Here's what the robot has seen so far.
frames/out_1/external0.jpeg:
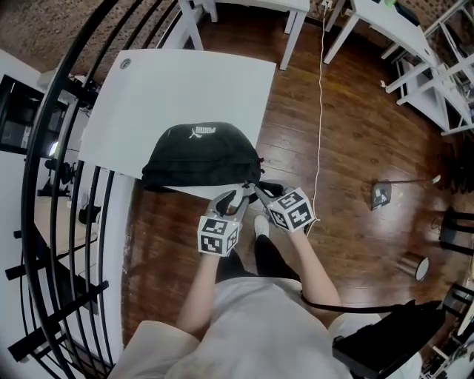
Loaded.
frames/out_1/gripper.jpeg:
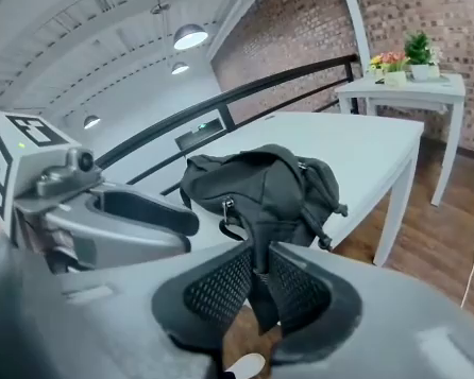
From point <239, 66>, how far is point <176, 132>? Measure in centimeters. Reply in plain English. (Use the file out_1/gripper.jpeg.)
It comes to 306 centimeters.

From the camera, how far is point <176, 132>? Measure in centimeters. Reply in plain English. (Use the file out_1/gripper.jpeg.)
Depth: 519 centimeters.

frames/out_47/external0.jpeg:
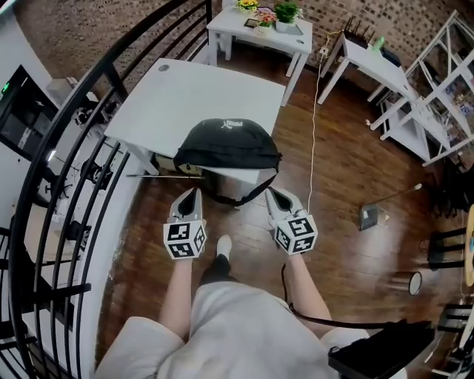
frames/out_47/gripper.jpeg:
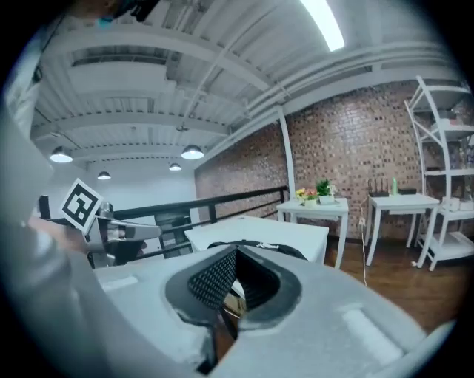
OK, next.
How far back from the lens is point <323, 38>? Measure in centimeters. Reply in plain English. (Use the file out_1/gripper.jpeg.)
121 centimeters.

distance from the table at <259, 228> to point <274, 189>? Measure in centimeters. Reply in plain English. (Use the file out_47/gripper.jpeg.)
approx 119 centimeters

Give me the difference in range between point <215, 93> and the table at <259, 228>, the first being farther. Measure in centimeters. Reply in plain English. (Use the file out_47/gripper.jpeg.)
That's about 91 centimeters.

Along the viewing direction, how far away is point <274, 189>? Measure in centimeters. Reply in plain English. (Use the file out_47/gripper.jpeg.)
It's about 182 centimeters away.

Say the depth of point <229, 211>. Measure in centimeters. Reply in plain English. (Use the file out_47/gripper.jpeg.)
It's 373 centimeters away.

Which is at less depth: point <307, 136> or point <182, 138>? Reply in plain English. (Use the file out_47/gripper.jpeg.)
Point <307, 136> is closer.

